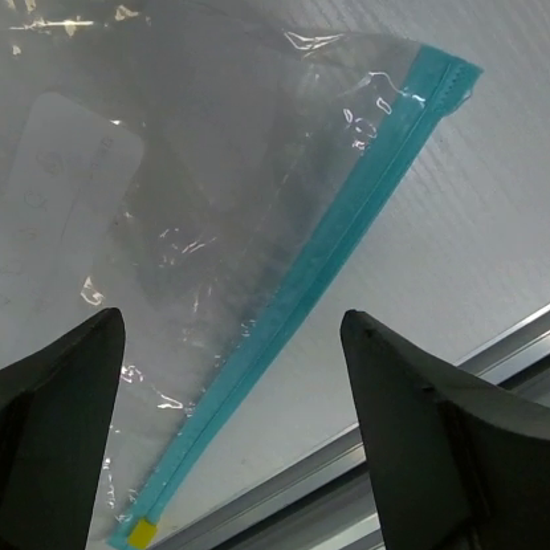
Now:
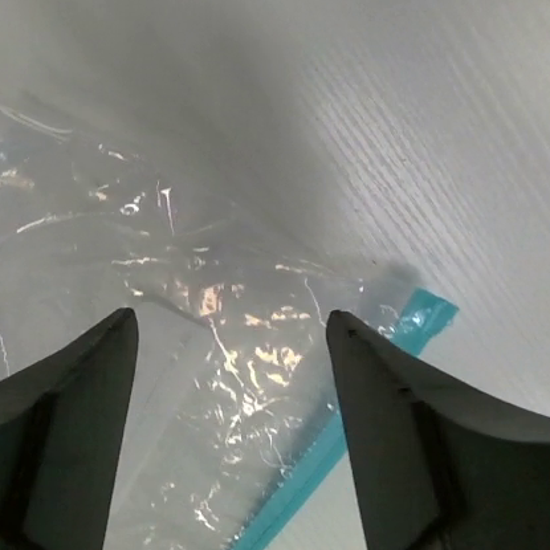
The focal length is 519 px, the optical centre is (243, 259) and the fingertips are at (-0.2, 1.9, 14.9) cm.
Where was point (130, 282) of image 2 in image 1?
[34, 69]
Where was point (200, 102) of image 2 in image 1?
out of view
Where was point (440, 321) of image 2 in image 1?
[455, 92]
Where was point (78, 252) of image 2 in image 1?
out of view
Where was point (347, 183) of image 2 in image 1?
out of view
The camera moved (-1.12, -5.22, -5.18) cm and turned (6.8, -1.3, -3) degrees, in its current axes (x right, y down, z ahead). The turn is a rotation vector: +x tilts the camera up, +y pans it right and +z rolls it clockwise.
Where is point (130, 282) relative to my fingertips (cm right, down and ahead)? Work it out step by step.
Match in image 1: (34, 69)
Lens distortion: small
With the camera's turn undone = (34, 69) rotated by (-6.8, 1.3, 3) degrees = (63, 128)
Parallax in y = 128 - 282 = -154 px
Pixels from centre = 128 - 259 = -131 px
Depth = (focal length · move down - pixels from centre · move ahead) / parallax = (519 · (-5.22) - (-131) · (-5.18)) / (-154) = (-2709.18 - 678.58) / (-154) = -3387.76 / (-154) = 22.0 cm
Right of the camera = (x - centre x) · depth / focal length = (130 - 243) · 22.0 / 519 = -4.8 cm
Down from the camera = (y - centre y) · depth / focal length = (282 - 259) · 22.0 / 519 = 1.0 cm
Offset = (right, down, depth) - fingertips = (-4.8, 1.0, 22.0) - (-0.2, 1.9, 14.9) = (-4.6, -0.9, 7.1) cm
If I closed now, would that point be between the fingertips? no
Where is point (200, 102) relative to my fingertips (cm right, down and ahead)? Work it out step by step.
Match in image 1: out of view, so can't triangulate
Depth by eye ≈ 19.0 cm
Right of the camera = (x - centre x) · depth / focal length = (200 - 243) · 19.0 / 519 = -1.6 cm
Down from the camera = (y - centre y) · depth / focal length = (102 - 259) · 19.0 / 519 = -5.7 cm
Offset = (right, down, depth) - fingertips = (-1.6, -5.7, 19.0) - (-0.2, 1.9, 14.9) = (-1.4, -7.6, 4.1) cm
If I closed now, would that point be between the fingertips? no
